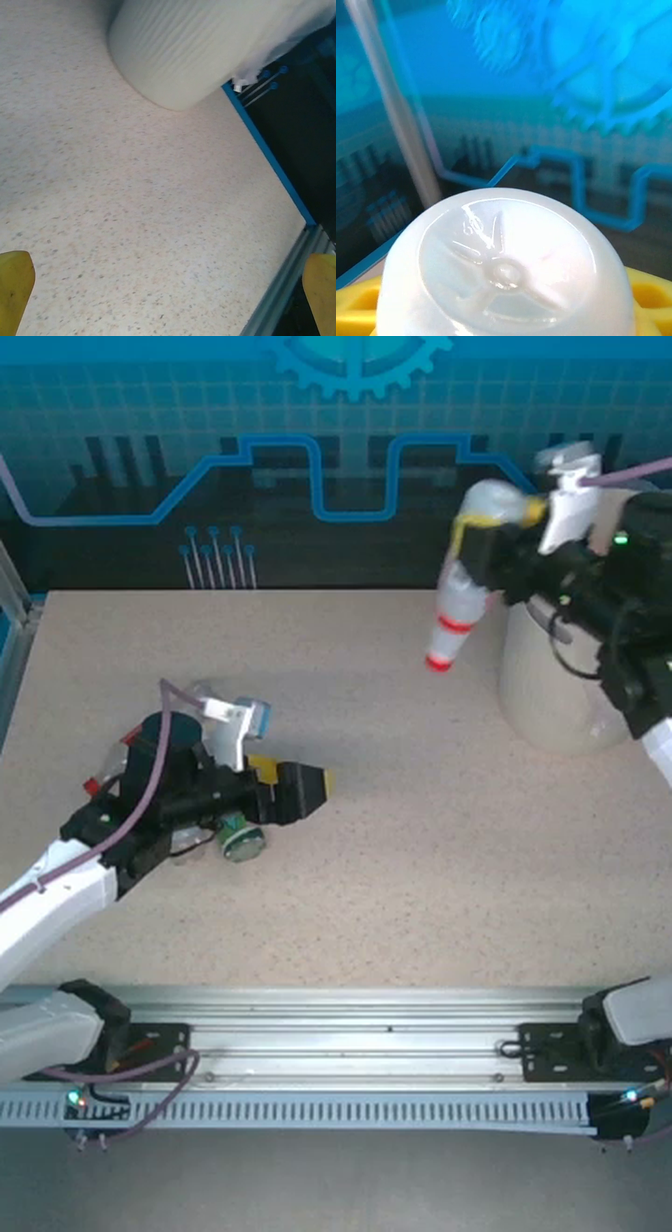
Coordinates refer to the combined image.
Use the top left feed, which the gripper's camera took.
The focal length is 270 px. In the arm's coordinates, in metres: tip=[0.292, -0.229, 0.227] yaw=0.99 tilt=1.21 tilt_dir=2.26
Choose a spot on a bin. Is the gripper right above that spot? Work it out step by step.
Bin: at (192, 49)
Spot straight below the gripper: (15, 324)
Gap right in the picture ≈ 0.102 m
Gap up in the picture ≈ 0.347 m
Picture right, in the arm's axes = (cos(yaw), sin(yaw)) = (cos(0.99), sin(0.99)) = (0.549, 0.836)
Picture up, in the arm's axes = (-sin(yaw), cos(yaw)) = (-0.836, 0.549)
Move = gap right × picture right + gap up × picture up = 0.102 × (0.549, 0.836) + 0.347 × (-0.836, 0.549) = (-0.234, 0.276) m
Goal = tip + move = (0.292, -0.229) + (-0.234, 0.276) = (0.058, 0.047) m
Distance to move = √((-0.234)² + 0.276²) = 0.362 m
Lined up (within 0.02 m)? 0.362 ≥ 0.02, so no
